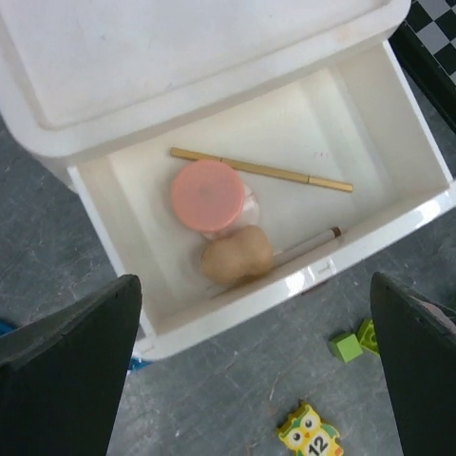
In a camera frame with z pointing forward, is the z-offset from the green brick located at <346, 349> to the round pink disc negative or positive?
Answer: negative
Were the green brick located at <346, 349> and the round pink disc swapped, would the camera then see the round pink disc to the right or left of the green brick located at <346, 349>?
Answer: right
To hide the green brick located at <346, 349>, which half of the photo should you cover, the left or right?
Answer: right
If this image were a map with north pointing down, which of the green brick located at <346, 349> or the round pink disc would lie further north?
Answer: the green brick
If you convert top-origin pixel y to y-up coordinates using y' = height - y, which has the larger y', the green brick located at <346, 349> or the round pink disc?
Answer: the round pink disc
